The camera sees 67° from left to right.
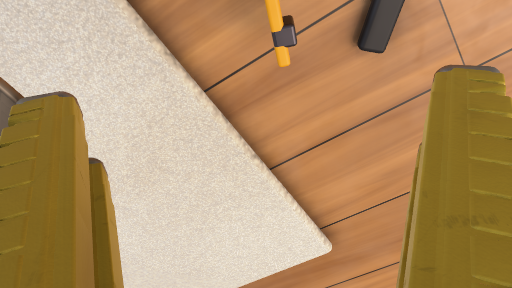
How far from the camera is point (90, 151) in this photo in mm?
403

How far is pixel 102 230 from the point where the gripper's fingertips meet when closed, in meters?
0.063

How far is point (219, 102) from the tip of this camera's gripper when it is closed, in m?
0.247

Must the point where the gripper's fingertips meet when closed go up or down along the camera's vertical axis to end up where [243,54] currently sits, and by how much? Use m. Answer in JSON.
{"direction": "up", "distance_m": 0.077}

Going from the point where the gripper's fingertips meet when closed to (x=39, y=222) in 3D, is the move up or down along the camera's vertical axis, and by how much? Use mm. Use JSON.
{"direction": "down", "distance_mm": 23}

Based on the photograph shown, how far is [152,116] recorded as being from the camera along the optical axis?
37.6 cm

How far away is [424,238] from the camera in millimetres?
74

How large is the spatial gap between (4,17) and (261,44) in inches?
8.51

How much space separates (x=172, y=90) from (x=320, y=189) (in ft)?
0.689

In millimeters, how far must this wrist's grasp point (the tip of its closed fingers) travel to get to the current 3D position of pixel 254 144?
272

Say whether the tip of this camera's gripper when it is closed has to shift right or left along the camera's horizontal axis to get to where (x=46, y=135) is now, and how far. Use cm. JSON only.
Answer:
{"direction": "left", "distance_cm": 6.1}

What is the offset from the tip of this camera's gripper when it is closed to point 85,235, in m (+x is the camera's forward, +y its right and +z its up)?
(-0.056, -0.040, -0.027)

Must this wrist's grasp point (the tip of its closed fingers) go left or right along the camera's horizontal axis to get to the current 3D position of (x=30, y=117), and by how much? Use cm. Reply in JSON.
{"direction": "left", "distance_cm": 7.0}

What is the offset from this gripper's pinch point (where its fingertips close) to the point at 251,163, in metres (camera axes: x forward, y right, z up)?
(0.263, -0.004, -0.027)

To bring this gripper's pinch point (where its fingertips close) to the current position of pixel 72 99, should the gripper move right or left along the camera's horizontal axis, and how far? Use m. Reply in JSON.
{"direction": "left", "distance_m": 0.063}

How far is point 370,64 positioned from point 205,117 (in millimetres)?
164

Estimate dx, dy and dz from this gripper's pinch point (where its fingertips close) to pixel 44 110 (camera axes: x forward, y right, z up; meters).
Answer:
(-0.021, -0.068, 0.005)

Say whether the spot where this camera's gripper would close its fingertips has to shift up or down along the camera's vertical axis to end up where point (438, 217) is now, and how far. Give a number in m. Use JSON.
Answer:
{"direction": "down", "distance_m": 0.021}

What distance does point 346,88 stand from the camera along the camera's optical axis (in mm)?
377

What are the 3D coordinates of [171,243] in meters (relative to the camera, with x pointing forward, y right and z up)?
(0.489, -0.107, -0.126)
